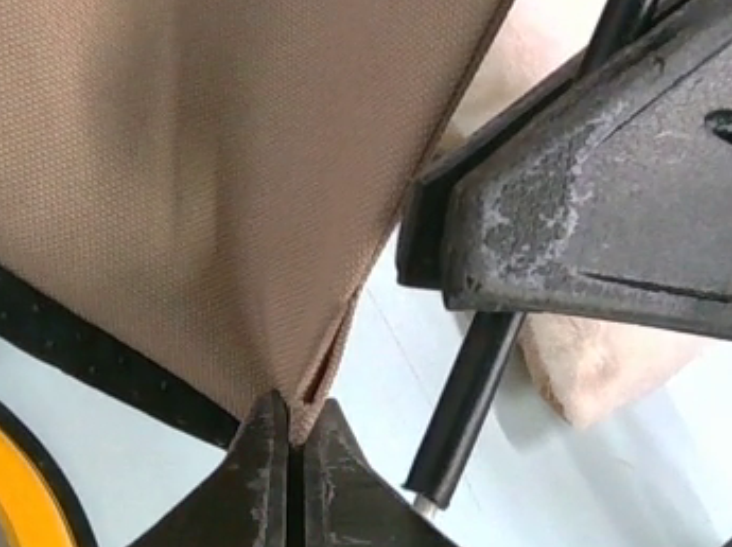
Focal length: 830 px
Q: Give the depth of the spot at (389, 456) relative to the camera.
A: About 425 mm.
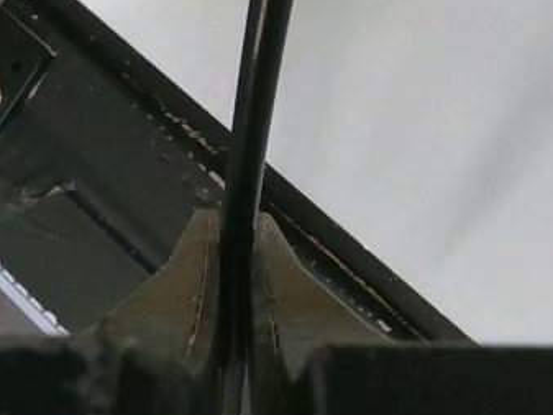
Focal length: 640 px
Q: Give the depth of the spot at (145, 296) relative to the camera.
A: About 95 mm.
